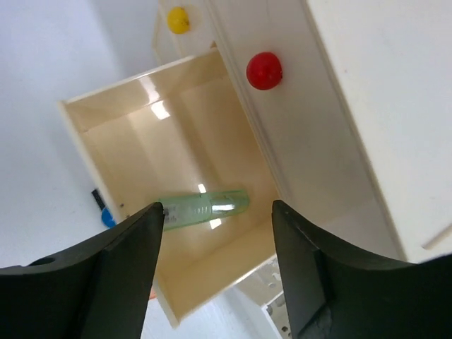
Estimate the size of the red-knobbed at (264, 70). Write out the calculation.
Real size ≈ 1.9 cm
Edge pixels: (264, 51), (264, 90)
Size in the image = 90 − 51 = 39 px
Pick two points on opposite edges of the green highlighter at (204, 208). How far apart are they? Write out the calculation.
Real size ≈ 2.5 cm
Edge pixels: (202, 193), (207, 221)
Size in the image = √((207 − 202)² + (221 − 193)²) = 28 px
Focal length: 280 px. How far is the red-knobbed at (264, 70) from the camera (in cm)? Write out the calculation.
Distance from the camera = focal length × real size / size in the image = 280 × 1.9 / 39 = 13.6 cm
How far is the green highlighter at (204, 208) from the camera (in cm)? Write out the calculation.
Distance from the camera = focal length × real size / size in the image = 280 × 2.5 / 28 = 25.0 cm
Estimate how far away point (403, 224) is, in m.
0.118
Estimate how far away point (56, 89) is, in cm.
28.8
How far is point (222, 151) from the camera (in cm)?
25.6
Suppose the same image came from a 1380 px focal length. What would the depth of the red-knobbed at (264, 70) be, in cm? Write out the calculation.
Distance from the camera = focal length × real size / size in the image = 1380 × 1.9 / 39 = 67.2 cm
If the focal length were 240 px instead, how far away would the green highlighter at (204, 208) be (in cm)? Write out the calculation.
Distance from the camera = focal length × real size / size in the image = 240 × 2.5 / 28 = 21.4 cm
